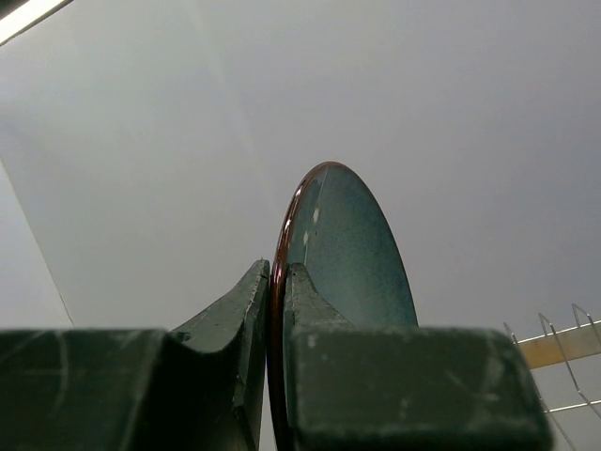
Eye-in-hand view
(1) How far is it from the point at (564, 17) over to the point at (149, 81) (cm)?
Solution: 51.5 centimeters.
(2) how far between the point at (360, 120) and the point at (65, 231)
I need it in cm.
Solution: 47.2 centimeters.
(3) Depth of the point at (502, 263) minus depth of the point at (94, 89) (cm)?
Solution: -8.2 centimeters.
